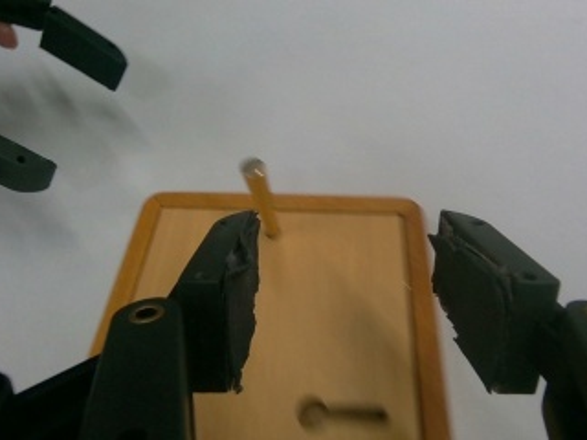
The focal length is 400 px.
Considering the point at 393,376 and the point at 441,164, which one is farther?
the point at 441,164

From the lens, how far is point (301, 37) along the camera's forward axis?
0.887ft

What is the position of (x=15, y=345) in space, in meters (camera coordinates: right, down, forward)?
(-0.113, 0.051, 0.166)

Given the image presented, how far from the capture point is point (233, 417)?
14.3cm

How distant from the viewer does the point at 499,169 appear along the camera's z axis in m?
0.198

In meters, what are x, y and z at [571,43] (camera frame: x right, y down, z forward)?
(0.186, -0.118, 0.255)

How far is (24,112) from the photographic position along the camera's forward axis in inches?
9.47

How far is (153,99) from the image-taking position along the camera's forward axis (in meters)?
0.243

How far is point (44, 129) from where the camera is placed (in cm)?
23.3

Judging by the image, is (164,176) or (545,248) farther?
(164,176)

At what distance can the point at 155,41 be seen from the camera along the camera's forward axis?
10.77 inches

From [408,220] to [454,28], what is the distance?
16.9 cm

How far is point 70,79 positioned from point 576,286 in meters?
0.298

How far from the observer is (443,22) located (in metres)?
0.274

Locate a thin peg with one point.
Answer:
(261,197)

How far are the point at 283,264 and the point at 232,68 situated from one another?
14.6 centimetres

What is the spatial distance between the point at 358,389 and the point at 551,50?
0.823ft

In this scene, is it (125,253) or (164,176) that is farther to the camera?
(164,176)

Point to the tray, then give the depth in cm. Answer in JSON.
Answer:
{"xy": [347, 303], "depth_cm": 16.4}
